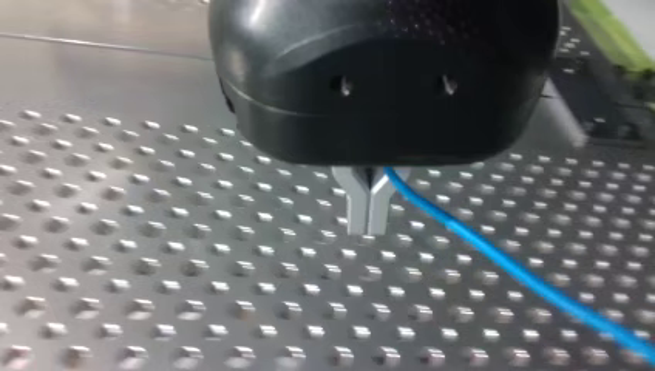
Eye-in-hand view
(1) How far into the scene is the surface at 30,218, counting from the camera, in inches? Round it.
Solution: 8 in.
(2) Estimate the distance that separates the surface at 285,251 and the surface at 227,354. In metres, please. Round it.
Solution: 0.05 m.
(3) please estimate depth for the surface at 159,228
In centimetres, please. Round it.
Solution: 22 cm.
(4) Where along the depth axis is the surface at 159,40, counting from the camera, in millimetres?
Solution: 310 mm.
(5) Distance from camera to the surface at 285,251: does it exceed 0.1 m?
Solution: Yes.
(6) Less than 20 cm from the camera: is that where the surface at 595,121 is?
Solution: No.
